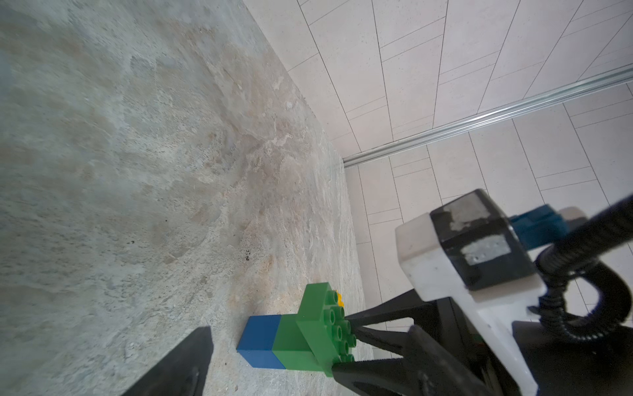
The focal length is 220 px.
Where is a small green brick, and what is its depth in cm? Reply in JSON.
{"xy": [324, 326], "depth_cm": 14.4}
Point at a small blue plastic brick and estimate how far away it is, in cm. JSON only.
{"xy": [260, 330], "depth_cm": 19.9}
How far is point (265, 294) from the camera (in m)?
0.25
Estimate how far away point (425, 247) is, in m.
0.10
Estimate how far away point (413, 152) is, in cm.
81.0
